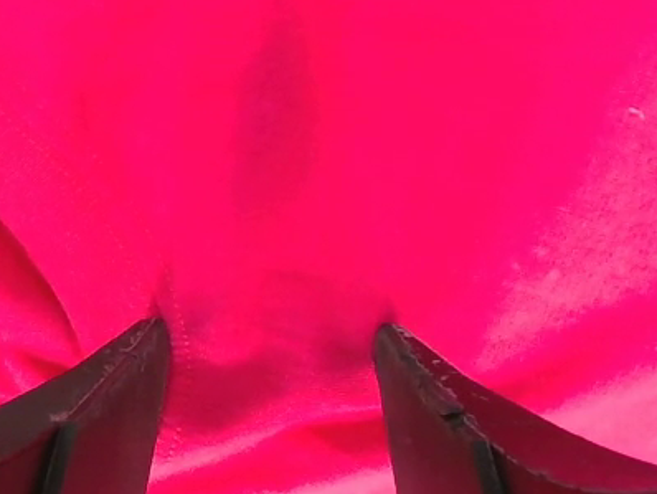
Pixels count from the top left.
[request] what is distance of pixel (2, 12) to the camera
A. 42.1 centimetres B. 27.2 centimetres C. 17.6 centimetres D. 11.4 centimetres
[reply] D
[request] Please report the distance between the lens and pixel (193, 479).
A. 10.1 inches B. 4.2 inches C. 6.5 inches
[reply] C
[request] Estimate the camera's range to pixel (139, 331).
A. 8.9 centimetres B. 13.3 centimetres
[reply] B
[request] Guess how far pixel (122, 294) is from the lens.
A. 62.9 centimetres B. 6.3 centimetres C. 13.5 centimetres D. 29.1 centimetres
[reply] C
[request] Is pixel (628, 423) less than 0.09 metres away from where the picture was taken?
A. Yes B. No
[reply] B
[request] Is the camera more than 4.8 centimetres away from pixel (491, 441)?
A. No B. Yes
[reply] B
